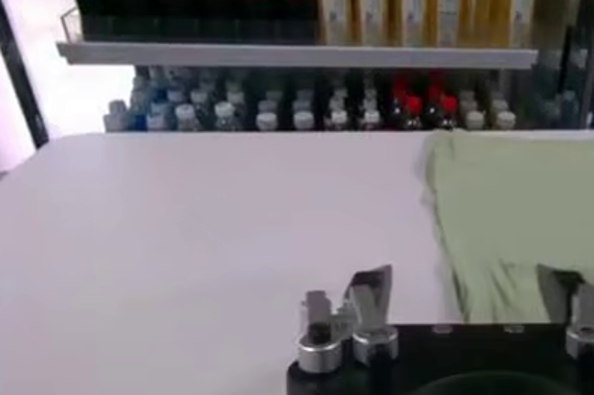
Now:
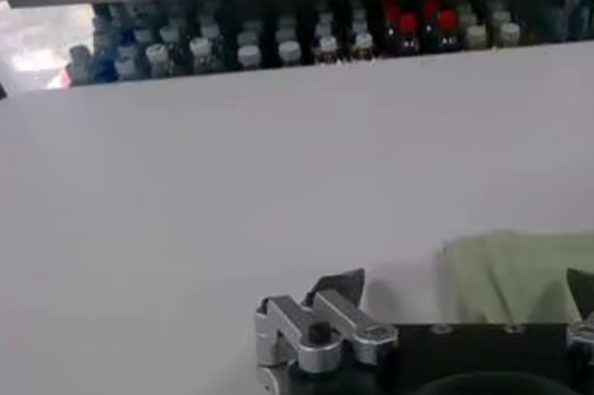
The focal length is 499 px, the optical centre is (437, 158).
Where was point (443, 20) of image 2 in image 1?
[446, 104]
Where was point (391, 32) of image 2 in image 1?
[397, 110]
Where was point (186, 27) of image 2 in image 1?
[214, 92]
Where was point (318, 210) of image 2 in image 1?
[298, 243]
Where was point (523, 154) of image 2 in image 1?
[475, 215]
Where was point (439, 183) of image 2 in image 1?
[400, 231]
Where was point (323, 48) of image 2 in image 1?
[334, 120]
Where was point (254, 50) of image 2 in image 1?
[271, 116]
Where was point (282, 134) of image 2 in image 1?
[280, 183]
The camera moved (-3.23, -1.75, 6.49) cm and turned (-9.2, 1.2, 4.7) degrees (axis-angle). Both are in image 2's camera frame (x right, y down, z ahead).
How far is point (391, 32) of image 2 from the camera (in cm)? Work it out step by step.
In image 1: (397, 110)
Lens distortion: small
Corrected for the turn = (397, 110) rotated by (9.2, -1.2, -4.7) degrees = (378, 31)
Parallax in x = 378 - 391 = -13 px
Pixels from centre = 378 - 437 = -59 px
Depth = (focal length * move right - pixels from centre * move ahead) / parallax = (499 * (-3.23) - (-59) * 6.49) / (-13) = (-1611.77 - (-382.91)) / (-13) = -1228.86 / (-13) = 94.5 cm
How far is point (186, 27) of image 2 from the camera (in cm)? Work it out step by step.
In image 1: (214, 92)
Lens distortion: small
Corrected for the turn = (214, 92) rotated by (9.2, -1.2, -4.7) degrees = (186, 27)
Parallax in x = 186 - 186 = 0 px, too small to triangulate
Depth: about 95.9 cm
